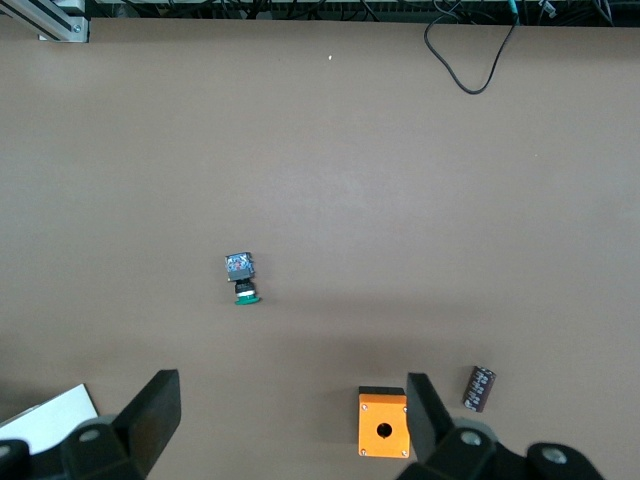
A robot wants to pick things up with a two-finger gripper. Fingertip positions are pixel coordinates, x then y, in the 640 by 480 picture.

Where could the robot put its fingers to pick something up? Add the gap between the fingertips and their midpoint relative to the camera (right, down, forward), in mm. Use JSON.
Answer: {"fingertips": [[227, 280], [262, 274]], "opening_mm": 57, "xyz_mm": [-123, 57, 611]}

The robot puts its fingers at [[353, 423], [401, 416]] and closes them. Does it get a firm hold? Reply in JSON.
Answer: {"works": true}

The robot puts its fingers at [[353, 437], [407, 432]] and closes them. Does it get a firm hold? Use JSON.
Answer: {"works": true}

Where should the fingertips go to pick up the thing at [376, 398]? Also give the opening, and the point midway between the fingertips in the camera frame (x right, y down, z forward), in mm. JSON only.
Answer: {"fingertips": [[351, 419], [407, 420]], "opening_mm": 84, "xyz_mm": [86, 269, 580]}

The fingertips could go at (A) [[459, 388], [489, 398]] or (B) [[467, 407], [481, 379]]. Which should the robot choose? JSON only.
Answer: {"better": "A", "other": "finger_hits_object"}

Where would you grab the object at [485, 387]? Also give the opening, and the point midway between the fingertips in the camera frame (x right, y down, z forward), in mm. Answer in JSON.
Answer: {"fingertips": [[458, 382], [493, 394]], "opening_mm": 56, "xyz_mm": [238, 227, 594]}

